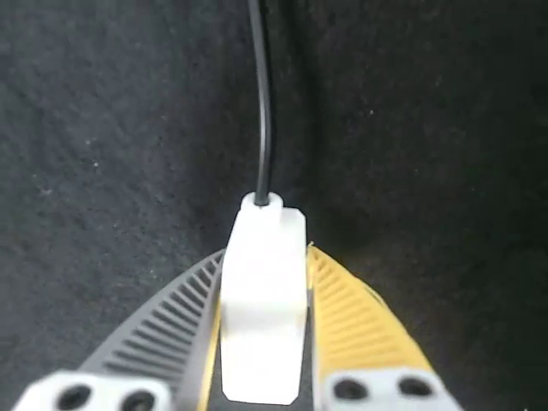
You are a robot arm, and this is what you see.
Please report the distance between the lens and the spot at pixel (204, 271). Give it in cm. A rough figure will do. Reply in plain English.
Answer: The estimated depth of the spot at pixel (204, 271) from the camera is 11 cm.
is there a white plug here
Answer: yes
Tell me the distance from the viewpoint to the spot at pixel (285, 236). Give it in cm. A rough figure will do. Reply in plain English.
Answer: In camera coordinates, the spot at pixel (285, 236) has a depth of 11 cm.
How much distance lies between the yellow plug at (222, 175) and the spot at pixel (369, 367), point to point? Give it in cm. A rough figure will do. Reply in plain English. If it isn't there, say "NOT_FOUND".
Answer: NOT_FOUND
